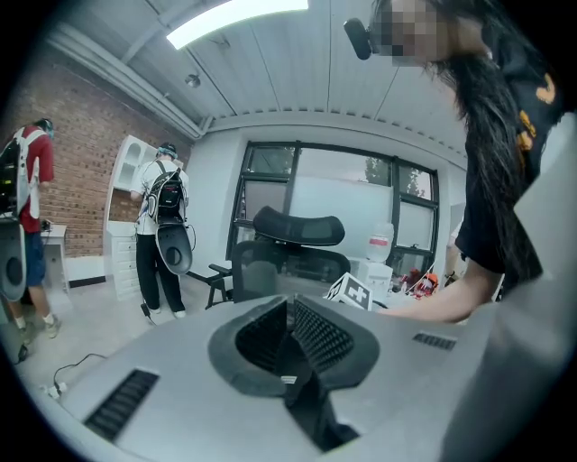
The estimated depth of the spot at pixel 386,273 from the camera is 1.21 m.
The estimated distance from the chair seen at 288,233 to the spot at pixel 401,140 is 2.29 m.
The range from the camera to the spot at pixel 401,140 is 1.45 m.
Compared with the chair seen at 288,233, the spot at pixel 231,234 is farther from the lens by 1.65 m.
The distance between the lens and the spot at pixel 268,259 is 0.56 m.
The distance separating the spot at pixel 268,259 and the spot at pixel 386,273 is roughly 1.32 m.
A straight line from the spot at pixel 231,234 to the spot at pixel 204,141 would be 1.84 m long.
